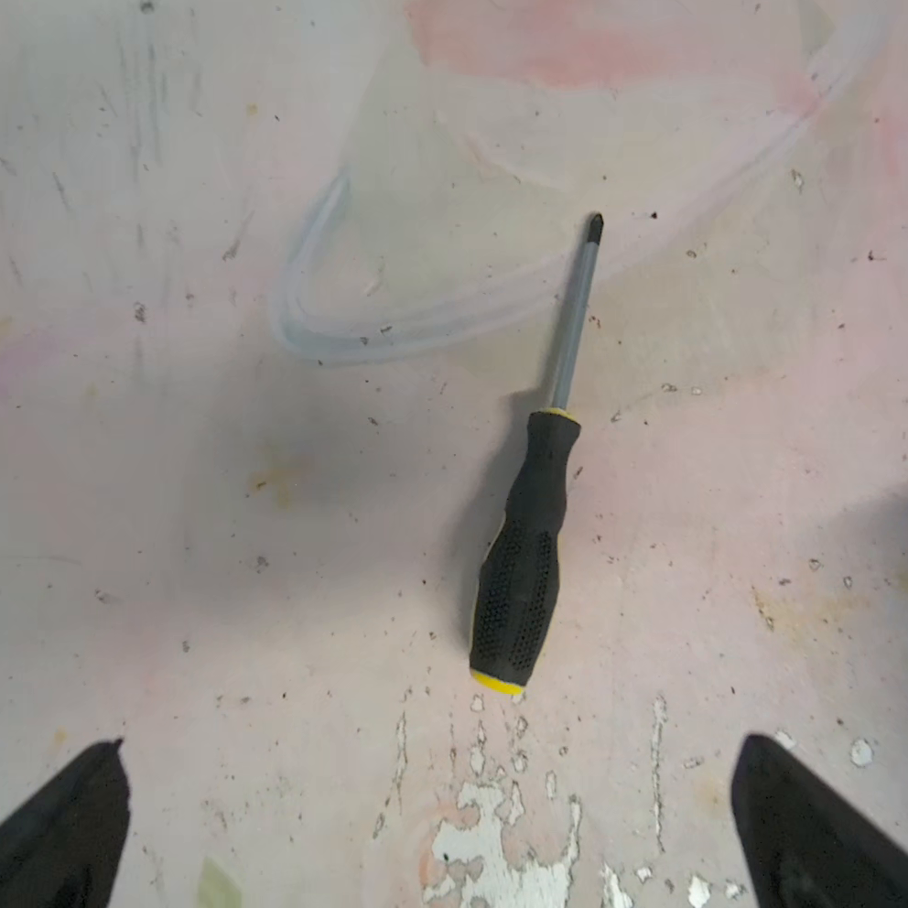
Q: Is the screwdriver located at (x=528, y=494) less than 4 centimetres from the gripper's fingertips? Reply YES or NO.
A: NO.
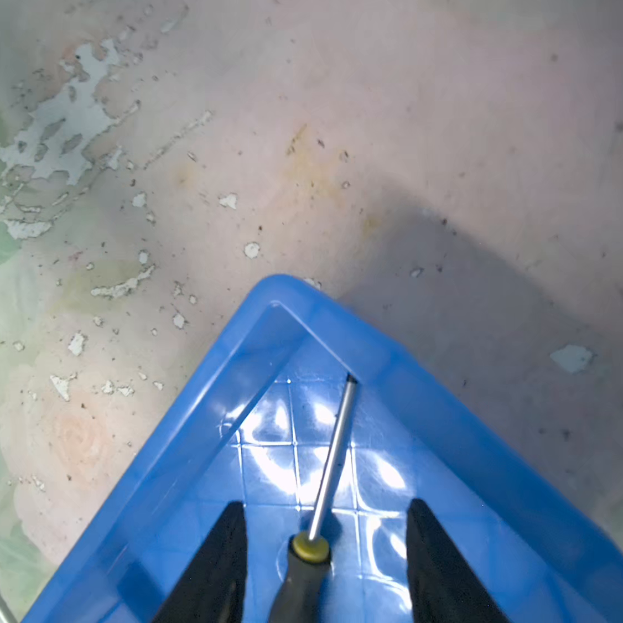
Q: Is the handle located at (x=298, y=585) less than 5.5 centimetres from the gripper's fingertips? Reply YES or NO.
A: NO.
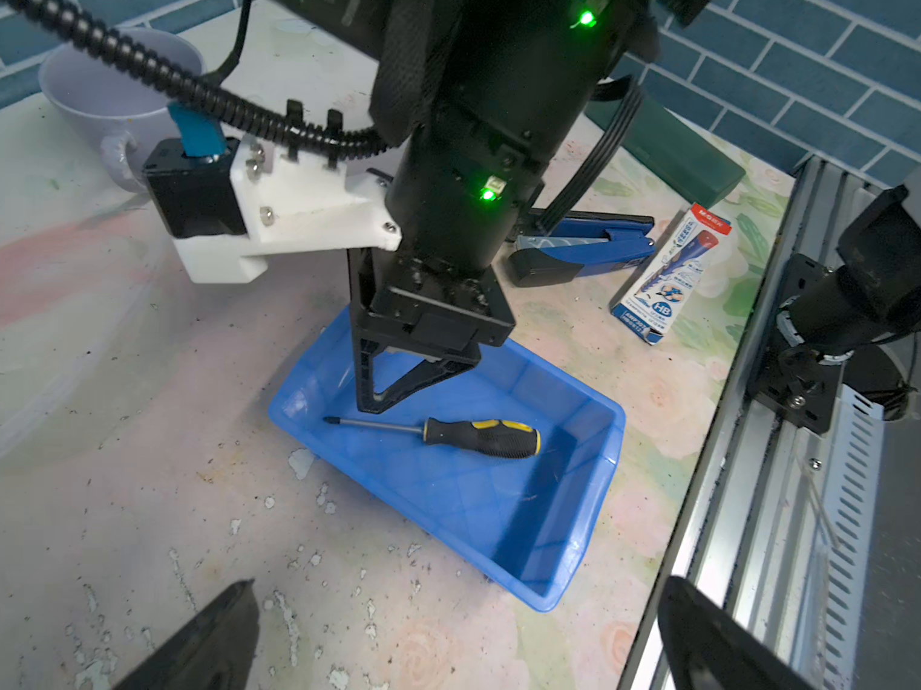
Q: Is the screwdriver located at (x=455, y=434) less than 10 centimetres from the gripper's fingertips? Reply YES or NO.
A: NO.
